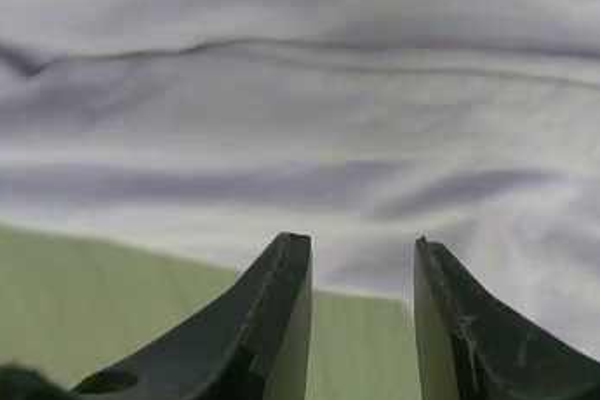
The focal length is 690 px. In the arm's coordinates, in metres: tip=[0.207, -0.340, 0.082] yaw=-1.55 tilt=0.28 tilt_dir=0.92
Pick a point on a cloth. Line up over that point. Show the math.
Cloth: pixel (569, 13)
Going straight down, the gripper lands at: (413, 76)
Error right in the image ≈ 0.040 m
Error up in the image ≈ 0.025 m
Image right, in the arm's axes = (cos(yaw), sin(yaw)) = (cos(-1.55), sin(-1.55)) = (0.021, -1.000)
Image up, in the arm's axes = (-sin(yaw), cos(yaw)) = (1.000, 0.021)
Move = error right · image right + error up · image up = 0.040 · (0.021, -1.000) + 0.025 · (1.000, 0.021) = (0.026, -0.039) m
Target = tip + move = (0.207, -0.340) + (0.026, -0.039) = (0.233, -0.379) m
Length of the move = √(0.026² + (-0.039)²) = 0.047 m
Lined up already (within 0.02 m)? 0.047 ≥ 0.02, so no
